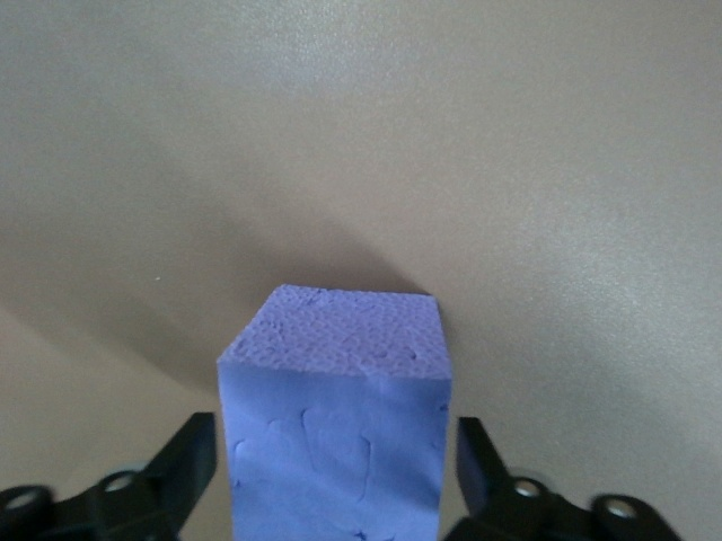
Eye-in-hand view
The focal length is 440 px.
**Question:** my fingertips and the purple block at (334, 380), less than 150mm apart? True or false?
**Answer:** True

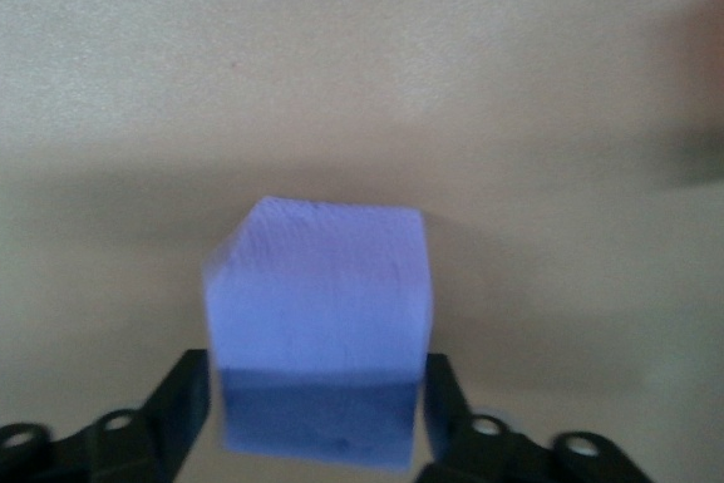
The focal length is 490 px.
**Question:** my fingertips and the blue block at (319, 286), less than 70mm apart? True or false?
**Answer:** True

